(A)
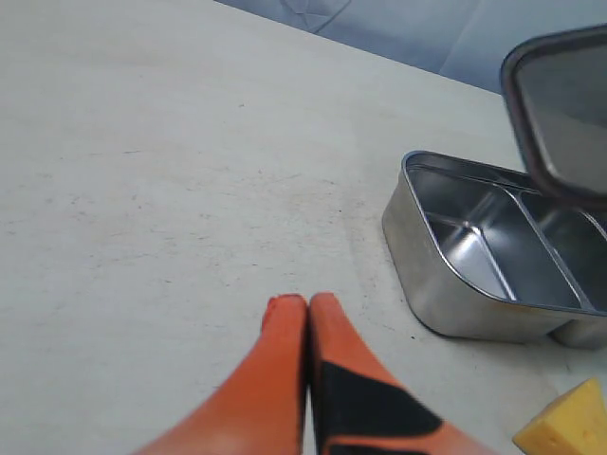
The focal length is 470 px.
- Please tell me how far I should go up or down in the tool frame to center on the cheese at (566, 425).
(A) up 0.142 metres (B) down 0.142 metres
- (B)
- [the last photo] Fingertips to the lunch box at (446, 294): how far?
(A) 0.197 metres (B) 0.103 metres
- (A)
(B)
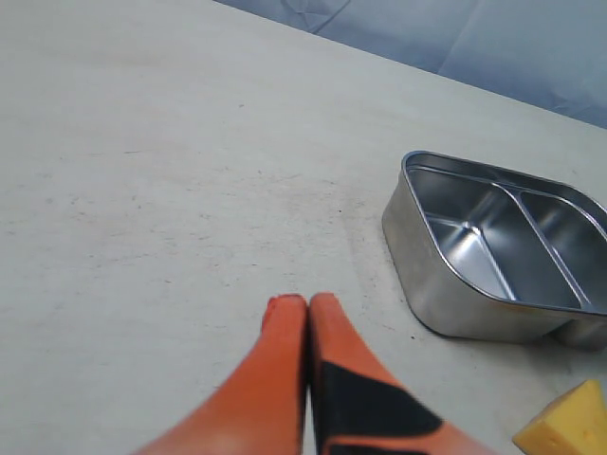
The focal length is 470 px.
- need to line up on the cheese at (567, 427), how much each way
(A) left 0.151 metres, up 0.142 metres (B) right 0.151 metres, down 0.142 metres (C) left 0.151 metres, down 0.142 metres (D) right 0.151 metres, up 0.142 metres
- (B)
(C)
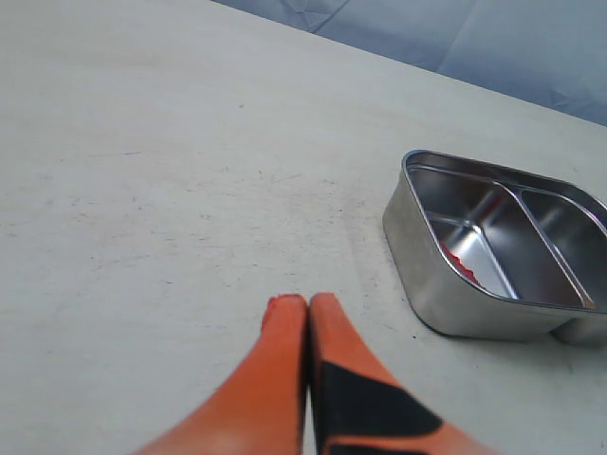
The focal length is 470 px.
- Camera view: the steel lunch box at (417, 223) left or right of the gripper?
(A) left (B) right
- (B)
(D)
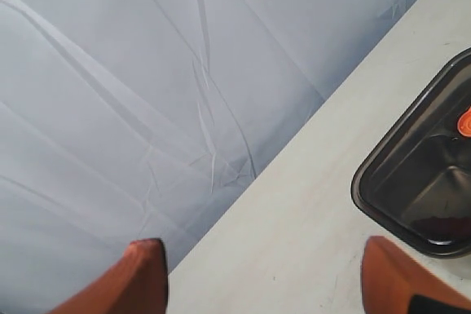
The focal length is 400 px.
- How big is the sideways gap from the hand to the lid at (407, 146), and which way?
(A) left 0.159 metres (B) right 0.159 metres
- (B)
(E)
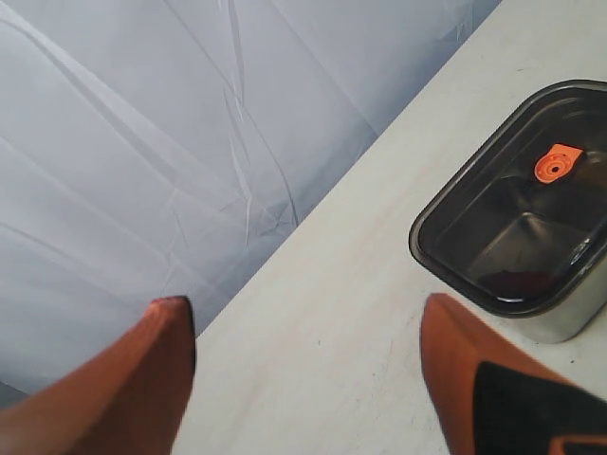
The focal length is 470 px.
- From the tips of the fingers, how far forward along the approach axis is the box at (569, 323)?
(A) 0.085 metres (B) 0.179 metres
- (B)
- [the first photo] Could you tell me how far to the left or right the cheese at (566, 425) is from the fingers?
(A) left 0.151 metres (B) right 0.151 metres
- (B)
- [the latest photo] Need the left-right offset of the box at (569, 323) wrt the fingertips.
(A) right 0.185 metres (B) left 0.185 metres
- (A)
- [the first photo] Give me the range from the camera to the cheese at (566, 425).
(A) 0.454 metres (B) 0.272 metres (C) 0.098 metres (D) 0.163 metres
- (B)
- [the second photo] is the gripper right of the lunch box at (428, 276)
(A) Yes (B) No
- (B)
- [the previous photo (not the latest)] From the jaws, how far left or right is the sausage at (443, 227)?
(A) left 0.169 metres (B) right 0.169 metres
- (B)
